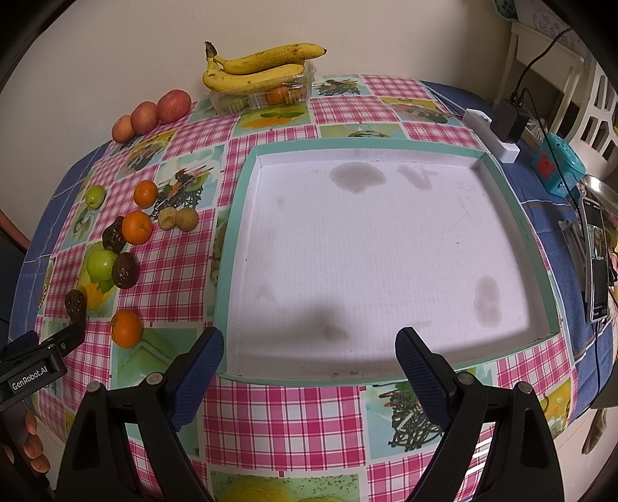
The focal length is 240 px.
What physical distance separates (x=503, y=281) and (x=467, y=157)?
0.165 metres

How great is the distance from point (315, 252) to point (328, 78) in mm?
435

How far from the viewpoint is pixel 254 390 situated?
0.159 m

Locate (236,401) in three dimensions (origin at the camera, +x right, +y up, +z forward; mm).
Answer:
(-55, -105, 156)

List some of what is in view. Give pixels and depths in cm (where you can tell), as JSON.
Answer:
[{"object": "phone", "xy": [595, 263]}, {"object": "shallow white tray", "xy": [240, 231], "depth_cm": 20.7}, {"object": "white power strip", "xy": [506, 152]}]

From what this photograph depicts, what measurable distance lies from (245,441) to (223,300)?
0.114 meters

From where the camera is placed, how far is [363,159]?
0.826 feet

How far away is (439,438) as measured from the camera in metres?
0.124

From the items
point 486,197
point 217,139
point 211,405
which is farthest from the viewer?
point 217,139

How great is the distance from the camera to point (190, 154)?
29.7cm

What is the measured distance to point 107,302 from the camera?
20.5 centimetres

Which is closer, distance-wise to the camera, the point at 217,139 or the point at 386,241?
the point at 386,241

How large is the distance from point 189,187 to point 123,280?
145mm

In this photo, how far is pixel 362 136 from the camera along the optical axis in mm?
271

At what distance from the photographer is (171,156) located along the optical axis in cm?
30.3

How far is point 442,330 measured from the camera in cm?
16.4

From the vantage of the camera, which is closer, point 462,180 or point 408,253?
point 408,253

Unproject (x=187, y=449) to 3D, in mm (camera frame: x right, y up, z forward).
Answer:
(-102, -156, 135)
